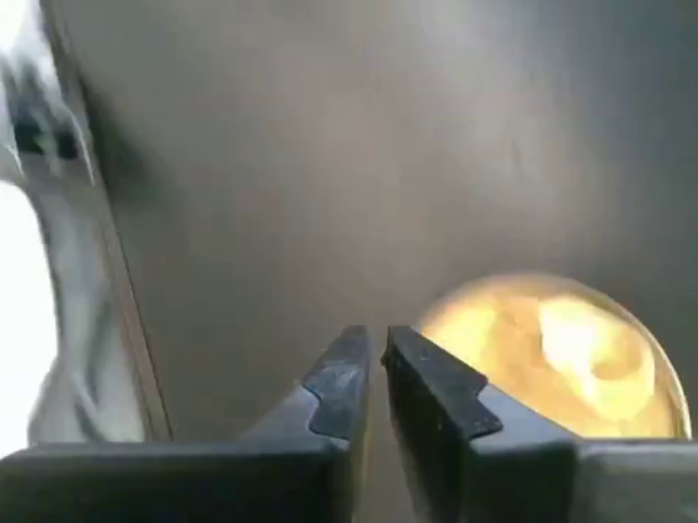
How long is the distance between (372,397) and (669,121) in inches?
5.95

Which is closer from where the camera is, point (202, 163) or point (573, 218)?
point (573, 218)

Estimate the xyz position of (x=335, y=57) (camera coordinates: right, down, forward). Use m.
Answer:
(-0.006, -0.094, 0.217)

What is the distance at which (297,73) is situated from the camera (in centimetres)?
22.5

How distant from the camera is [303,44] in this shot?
224 millimetres

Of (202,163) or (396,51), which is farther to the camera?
(202,163)

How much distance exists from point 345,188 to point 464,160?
0.176 feet

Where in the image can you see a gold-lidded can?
(547, 356)

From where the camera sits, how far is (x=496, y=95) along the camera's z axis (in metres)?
0.186

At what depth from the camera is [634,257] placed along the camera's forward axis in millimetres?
165

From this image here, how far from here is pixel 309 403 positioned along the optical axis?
68 mm

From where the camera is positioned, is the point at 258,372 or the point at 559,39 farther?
the point at 258,372

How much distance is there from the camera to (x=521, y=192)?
0.595ft

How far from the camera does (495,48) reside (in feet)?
0.612

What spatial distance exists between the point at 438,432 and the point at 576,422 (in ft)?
0.394

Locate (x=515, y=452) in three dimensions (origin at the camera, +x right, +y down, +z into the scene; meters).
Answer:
(0.017, 0.019, 0.047)

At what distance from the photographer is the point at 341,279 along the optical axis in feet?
0.699

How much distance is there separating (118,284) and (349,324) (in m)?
0.153
